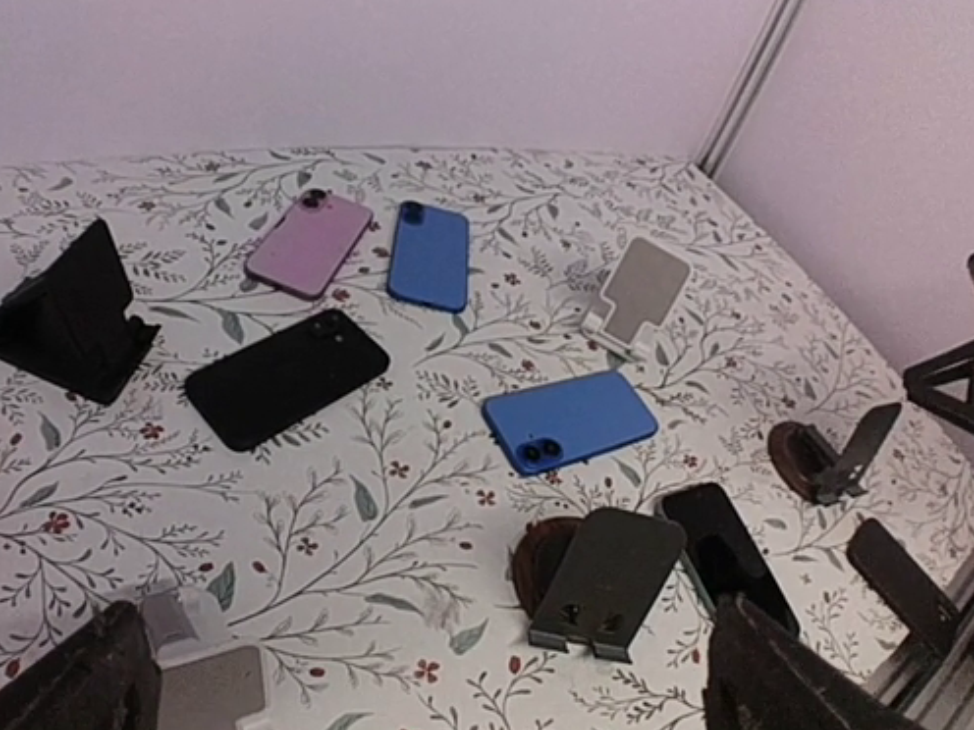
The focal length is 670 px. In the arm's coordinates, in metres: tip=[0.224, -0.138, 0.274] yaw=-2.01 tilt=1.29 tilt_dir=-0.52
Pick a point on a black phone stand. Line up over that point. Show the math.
Black phone stand: pixel (87, 356)
Where the gripper would land: below the image
Error right in the image ≈ -0.160 m
Error up in the image ≈ 0.232 m
Image right, in the arm's axes = (cos(yaw), sin(yaw)) = (cos(-2.01), sin(-2.01)) = (-0.425, -0.905)
Image up, in the arm's axes = (-sin(yaw), cos(yaw)) = (0.905, -0.425)
Move = error right × image right + error up × image up = -0.160 × (-0.425, -0.905) + 0.232 × (0.905, -0.425) = (0.278, 0.046) m
Goal = tip + move = (0.224, -0.138) + (0.278, 0.046) = (0.502, -0.092) m
Distance to move = √(0.278² + 0.046²) = 0.282 m
Lined up already (within 0.02 m)? 0.282 ≥ 0.02, so no
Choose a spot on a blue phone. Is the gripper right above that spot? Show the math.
Blue phone: pixel (548, 426)
Where the gripper would land: below the image
Error right in the image ≈ 0.170 m
Error up in the image ≈ 0.274 m
Image right, in the arm's axes = (cos(yaw), sin(yaw)) = (cos(-2.01), sin(-2.01)) = (-0.425, -0.905)
Image up, in the arm's axes = (-sin(yaw), cos(yaw)) = (0.905, -0.425)
Move = error right × image right + error up × image up = 0.170 × (-0.425, -0.905) + 0.274 × (0.905, -0.425) = (0.176, -0.270) m
Goal = tip + move = (0.224, -0.138) + (0.176, -0.270) = (0.400, -0.408) m
Distance to move = √(0.176² + (-0.270)²) = 0.322 m
Lined up (within 0.02 m)? 0.322 ≥ 0.02, so no
